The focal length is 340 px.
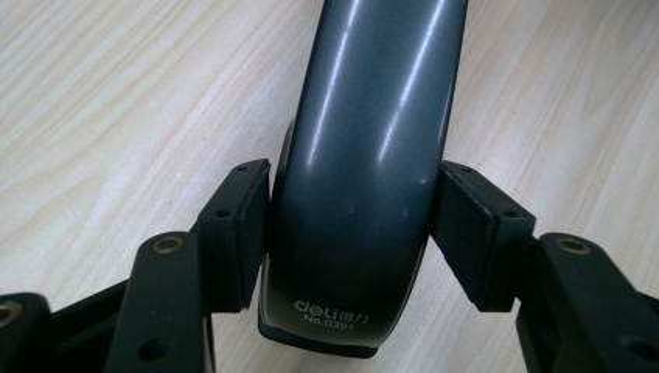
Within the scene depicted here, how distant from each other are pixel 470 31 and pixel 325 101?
13.7 cm

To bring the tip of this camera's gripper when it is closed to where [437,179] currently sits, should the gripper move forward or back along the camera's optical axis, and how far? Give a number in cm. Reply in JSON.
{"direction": "back", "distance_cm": 2.8}

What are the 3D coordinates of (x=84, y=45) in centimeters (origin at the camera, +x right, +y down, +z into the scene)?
(-11.8, -6.8, 16.2)

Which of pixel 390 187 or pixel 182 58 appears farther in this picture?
pixel 182 58

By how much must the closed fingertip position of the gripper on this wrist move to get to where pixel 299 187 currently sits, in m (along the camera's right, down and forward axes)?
(-0.018, -0.006, -0.030)

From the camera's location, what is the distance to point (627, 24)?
0.186 m

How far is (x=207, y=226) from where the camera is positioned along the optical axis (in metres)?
0.070

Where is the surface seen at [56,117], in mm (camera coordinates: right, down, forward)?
(-123, -31, 152)

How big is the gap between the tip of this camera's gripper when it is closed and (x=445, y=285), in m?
0.061

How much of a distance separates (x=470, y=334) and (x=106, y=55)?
20.9 cm

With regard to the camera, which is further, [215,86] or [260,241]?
[215,86]

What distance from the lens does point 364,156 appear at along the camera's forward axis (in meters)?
0.081

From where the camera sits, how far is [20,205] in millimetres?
141

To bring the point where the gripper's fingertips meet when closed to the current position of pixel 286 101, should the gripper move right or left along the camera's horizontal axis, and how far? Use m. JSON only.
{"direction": "left", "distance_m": 0.030}

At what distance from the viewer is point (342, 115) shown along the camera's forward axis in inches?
3.23

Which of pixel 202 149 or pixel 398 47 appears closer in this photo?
pixel 398 47

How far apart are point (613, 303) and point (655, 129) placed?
6.77 inches

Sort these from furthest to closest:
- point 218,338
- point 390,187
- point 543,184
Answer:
point 543,184 > point 218,338 > point 390,187

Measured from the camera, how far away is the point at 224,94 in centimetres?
16.0

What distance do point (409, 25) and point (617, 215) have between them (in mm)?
145

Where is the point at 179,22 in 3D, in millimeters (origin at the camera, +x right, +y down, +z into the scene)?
(-75, -83, 169)

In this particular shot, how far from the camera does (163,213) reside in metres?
0.144

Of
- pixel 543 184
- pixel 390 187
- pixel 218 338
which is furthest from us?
pixel 543 184

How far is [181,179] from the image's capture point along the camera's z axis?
0.148m

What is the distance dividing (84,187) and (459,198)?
0.495 ft

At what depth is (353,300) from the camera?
0.084m
